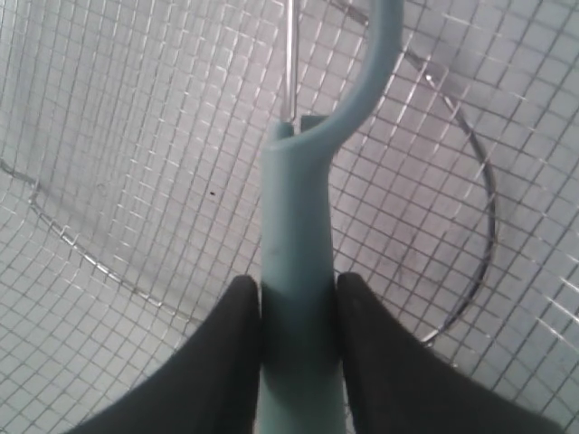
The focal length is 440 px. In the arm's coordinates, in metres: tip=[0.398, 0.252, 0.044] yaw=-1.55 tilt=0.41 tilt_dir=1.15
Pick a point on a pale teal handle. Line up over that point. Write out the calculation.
Pale teal handle: pixel (302, 397)
Going straight down, the gripper lands at: (286, 315)
Error right in the picture ≈ 0.012 m
Error up in the picture ≈ -0.007 m
Picture right, in the arm's axes = (cos(yaw), sin(yaw)) = (cos(-1.55), sin(-1.55)) = (0.021, -1.000)
Picture up, in the arm's axes = (-sin(yaw), cos(yaw)) = (1.000, 0.021)
Move = error right × picture right + error up × picture up = 0.012 × (0.021, -1.000) + (-0.007) × (1.000, 0.021) = (-0.007, -0.012) m
Target = tip + move = (0.398, 0.252) + (-0.007, -0.012) = (0.391, 0.240) m
Distance to move = √((-0.007)² + (-0.012)²) = 0.014 m
Lined up to begin with (within 0.02 m)? 0.014 < 0.02, so yes
